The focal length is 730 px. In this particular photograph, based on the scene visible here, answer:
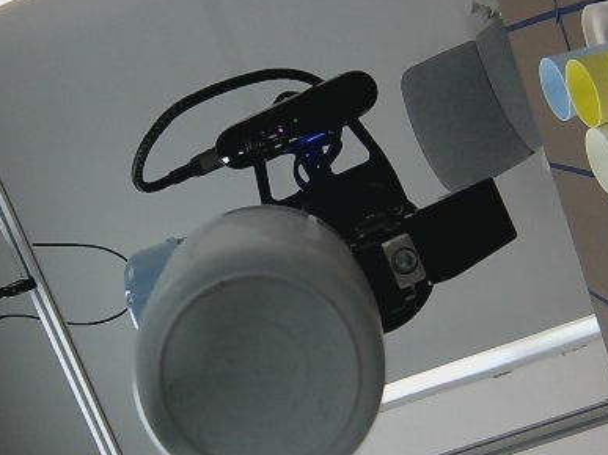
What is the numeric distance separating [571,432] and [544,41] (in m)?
0.70

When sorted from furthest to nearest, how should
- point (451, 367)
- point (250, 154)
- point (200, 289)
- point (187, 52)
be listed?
point (451, 367) > point (187, 52) > point (250, 154) > point (200, 289)

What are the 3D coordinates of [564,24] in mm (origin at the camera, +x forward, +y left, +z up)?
(990, -346, 271)

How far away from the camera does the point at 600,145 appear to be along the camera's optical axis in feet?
2.54

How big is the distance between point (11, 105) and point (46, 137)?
0.15 m

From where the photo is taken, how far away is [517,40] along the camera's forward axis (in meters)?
1.20

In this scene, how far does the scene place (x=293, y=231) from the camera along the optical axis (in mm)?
233

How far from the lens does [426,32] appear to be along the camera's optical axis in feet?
7.54

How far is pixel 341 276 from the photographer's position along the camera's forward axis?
0.22m

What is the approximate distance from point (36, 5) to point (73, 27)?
0.13 m

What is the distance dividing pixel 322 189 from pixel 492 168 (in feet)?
6.04

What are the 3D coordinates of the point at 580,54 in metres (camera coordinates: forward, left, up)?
(0.802, -0.297, 0.187)

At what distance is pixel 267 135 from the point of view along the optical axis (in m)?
0.38

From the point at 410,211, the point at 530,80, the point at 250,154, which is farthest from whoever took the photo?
the point at 530,80

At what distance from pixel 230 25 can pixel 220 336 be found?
219.4cm

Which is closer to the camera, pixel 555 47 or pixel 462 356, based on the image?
pixel 555 47

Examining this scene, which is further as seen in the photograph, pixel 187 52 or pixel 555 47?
pixel 187 52

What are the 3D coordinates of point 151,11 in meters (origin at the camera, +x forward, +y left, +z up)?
(2.281, 0.484, 0.687)

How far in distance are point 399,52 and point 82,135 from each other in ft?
3.47

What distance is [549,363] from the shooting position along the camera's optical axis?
2.43m

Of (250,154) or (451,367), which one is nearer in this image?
(250,154)

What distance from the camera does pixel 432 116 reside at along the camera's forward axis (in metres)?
2.18

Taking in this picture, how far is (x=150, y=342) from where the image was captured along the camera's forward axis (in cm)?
21.4
